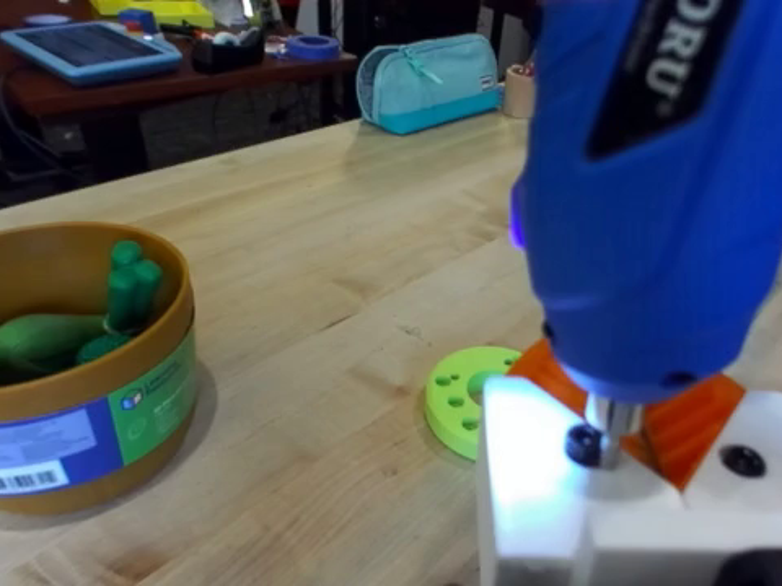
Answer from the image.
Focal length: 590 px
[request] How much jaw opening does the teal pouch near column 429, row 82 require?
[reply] 10.2 cm
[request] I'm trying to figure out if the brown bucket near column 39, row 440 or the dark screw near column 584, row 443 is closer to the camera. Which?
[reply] The dark screw
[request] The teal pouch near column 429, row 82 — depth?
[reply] 75.2 cm
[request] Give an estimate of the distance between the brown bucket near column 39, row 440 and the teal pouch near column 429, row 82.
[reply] 61.6 cm
